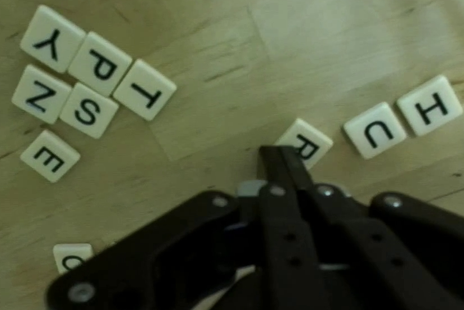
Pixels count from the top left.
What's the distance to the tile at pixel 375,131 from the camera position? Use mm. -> 165 mm, roughly.
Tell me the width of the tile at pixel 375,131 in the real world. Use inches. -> Somewhere near 0.8 in.
